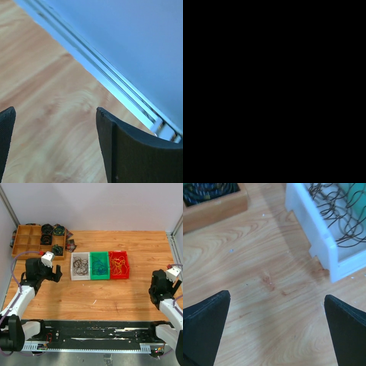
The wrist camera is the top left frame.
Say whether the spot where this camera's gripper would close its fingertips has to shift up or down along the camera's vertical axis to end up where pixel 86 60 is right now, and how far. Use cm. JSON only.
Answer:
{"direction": "up", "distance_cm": 7.9}

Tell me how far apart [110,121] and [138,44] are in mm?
238

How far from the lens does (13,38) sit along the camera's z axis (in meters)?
0.270

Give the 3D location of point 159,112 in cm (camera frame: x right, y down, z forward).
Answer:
(13.5, 4.2, 36.1)

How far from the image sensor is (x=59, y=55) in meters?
0.290

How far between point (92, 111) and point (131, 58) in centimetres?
14.1

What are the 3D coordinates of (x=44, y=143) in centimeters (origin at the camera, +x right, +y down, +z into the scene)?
(-6.9, 7.6, 23.1)

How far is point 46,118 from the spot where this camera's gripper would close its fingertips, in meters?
0.107

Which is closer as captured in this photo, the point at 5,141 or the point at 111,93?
the point at 5,141

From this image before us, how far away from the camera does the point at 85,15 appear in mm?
335

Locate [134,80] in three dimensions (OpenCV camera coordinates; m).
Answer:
(0.089, -0.024, 0.368)

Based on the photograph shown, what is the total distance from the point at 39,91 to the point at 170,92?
249mm

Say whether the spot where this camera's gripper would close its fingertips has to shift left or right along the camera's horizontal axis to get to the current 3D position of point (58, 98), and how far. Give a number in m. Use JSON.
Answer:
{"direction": "left", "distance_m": 0.022}

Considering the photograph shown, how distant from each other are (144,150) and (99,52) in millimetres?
328

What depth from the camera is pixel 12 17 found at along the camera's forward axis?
0.284 m

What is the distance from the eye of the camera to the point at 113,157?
0.337 ft

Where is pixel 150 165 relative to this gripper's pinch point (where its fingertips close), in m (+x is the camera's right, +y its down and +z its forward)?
(0.053, 0.008, -0.082)

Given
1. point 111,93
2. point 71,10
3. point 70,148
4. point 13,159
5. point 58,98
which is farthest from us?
point 71,10

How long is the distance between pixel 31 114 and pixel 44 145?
49 millimetres

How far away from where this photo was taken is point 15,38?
0.271m

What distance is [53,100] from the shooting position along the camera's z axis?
257 mm

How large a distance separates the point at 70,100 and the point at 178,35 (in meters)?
0.188

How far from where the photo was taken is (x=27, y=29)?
285mm

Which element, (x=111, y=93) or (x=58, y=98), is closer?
(x=58, y=98)

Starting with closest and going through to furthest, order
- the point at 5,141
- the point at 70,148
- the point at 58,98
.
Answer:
the point at 5,141 → the point at 70,148 → the point at 58,98

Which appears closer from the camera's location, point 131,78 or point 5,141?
point 5,141

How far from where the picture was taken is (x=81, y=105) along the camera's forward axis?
27.2 centimetres
